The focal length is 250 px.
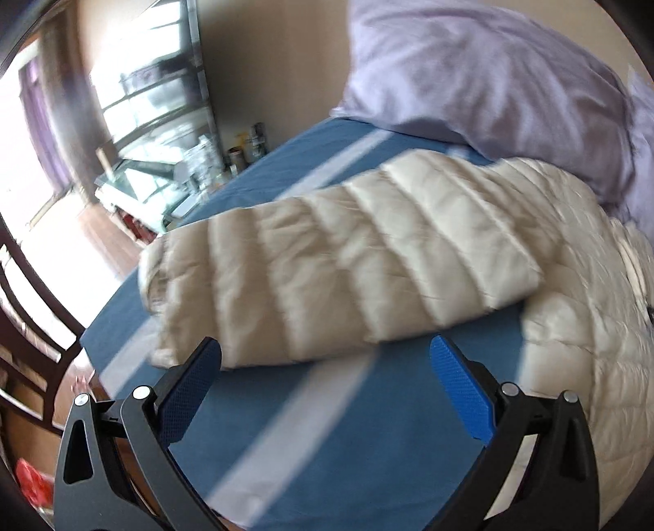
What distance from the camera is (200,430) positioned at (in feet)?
0.365

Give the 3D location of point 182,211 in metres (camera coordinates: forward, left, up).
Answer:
(0.680, 0.446, 0.166)

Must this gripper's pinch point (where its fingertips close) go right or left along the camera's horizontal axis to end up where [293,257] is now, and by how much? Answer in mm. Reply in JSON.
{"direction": "left", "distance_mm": 22}

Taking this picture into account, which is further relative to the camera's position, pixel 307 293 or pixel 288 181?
pixel 288 181

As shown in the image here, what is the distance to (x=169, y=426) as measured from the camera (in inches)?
2.23

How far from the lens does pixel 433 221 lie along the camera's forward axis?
181 mm

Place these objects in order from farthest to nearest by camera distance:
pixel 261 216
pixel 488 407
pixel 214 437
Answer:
1. pixel 261 216
2. pixel 214 437
3. pixel 488 407

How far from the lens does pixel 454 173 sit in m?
0.193

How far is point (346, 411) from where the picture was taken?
0.122 m

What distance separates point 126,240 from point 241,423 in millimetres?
1802

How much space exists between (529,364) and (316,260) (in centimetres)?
17.7

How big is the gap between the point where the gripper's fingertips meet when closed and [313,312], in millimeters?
22

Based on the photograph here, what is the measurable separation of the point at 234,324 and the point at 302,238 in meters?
0.083

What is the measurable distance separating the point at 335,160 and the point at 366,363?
25.0 cm

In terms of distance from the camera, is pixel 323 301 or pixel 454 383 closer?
pixel 454 383

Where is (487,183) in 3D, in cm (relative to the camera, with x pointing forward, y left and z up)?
(20.0, -15.7, 8.0)

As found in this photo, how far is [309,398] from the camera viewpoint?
0.419 ft

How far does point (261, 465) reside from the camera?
0.101 meters

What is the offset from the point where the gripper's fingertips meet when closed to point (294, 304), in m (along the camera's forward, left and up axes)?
(0.022, 0.019, 0.010)

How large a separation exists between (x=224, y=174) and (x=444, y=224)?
2.420 feet

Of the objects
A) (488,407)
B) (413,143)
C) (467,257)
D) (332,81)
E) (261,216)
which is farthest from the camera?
(332,81)

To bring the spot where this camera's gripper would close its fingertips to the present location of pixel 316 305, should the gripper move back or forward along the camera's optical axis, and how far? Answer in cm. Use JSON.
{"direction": "forward", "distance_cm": 2.2}

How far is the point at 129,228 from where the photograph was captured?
3.802 feet

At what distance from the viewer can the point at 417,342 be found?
147mm

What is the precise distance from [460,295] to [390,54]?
1.322 feet

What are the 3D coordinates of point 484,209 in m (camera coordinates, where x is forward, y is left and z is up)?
(0.166, -0.125, 0.044)

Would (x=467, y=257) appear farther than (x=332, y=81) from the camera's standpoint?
No
